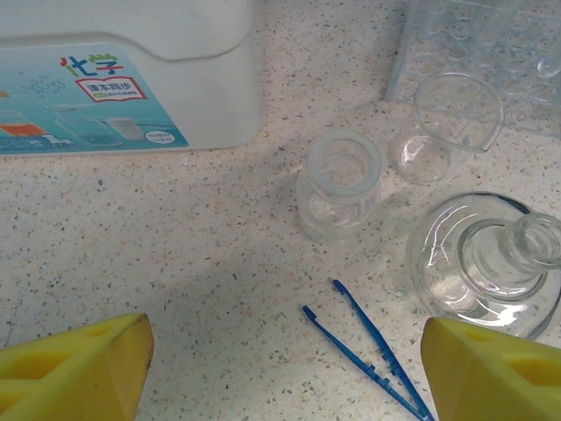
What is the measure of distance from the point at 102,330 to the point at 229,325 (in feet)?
0.455

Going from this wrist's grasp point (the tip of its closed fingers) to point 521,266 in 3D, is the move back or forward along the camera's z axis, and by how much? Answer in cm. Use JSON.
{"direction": "forward", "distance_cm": 4.3}

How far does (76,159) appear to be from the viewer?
25.9 cm

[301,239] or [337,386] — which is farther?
[301,239]

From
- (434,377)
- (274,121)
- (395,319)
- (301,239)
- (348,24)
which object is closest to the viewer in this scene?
(434,377)

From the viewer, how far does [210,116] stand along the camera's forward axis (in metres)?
0.203

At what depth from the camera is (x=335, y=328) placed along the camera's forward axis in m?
0.207

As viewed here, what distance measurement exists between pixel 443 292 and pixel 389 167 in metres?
0.100

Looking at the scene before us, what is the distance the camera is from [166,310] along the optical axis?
0.217 m

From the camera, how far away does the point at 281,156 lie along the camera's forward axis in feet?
0.814

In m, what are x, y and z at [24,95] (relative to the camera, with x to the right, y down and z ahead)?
(-0.134, -0.060, 0.176)

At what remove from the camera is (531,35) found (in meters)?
0.270

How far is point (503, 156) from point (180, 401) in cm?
26.5

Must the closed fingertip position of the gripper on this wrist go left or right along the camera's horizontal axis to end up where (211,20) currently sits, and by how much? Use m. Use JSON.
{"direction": "left", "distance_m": 0.028}

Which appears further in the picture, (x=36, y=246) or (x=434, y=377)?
(x=36, y=246)

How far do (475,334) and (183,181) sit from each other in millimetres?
210

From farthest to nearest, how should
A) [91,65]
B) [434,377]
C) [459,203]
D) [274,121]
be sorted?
1. [274,121]
2. [459,203]
3. [91,65]
4. [434,377]

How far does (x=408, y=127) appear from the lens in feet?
0.821

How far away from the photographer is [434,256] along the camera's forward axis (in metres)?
0.172

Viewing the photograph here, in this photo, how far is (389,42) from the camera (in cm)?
27.7

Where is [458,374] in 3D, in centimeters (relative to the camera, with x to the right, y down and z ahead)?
(3.9, 3.6, 7.4)

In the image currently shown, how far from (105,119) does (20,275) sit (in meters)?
0.126

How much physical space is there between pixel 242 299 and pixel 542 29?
314 mm

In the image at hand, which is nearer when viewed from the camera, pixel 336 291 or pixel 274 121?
pixel 336 291

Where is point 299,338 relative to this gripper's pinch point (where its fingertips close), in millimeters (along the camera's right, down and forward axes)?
(10, 44, 113)

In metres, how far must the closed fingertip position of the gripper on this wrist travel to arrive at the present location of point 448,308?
0.111

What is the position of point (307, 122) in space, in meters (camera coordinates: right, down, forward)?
(0.020, -0.066, 0.256)
